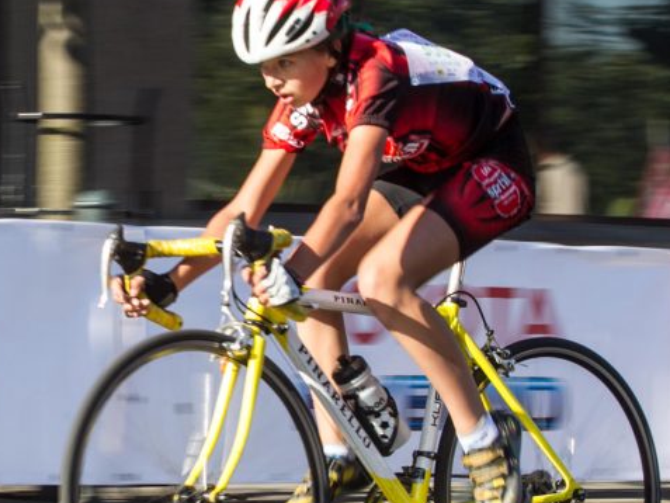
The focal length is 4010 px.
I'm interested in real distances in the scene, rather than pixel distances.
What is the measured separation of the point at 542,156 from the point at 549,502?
48.2ft

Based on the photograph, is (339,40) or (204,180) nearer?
(339,40)

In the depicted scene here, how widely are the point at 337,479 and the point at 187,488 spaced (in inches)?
24.6

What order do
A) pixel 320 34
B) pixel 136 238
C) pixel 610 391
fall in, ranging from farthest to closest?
1. pixel 136 238
2. pixel 610 391
3. pixel 320 34

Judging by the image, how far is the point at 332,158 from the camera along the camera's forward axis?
81.7 ft

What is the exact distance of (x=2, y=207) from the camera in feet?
76.4

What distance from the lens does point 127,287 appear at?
10.1 metres

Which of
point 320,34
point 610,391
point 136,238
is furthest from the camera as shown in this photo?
point 136,238

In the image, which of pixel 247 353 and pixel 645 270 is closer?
pixel 247 353

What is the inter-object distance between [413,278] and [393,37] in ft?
2.19

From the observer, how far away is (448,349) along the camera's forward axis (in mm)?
11001

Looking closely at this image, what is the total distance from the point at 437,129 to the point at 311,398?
81 cm

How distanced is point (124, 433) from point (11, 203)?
529 inches

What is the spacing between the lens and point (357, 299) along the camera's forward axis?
1077 cm

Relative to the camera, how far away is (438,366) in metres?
11.0

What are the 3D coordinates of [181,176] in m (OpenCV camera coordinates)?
(-0.91, -0.45, 23.80)

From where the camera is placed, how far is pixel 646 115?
88.5ft

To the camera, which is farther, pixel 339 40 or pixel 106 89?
pixel 106 89

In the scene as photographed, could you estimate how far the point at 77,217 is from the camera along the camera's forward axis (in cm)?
1962

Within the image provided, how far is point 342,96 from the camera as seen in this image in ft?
35.2

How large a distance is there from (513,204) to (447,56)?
0.59 m

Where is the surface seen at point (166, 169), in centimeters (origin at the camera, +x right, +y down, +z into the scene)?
(-99, -48, 2363)

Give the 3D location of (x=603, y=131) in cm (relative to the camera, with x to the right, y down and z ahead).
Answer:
(178, -80, 2670)
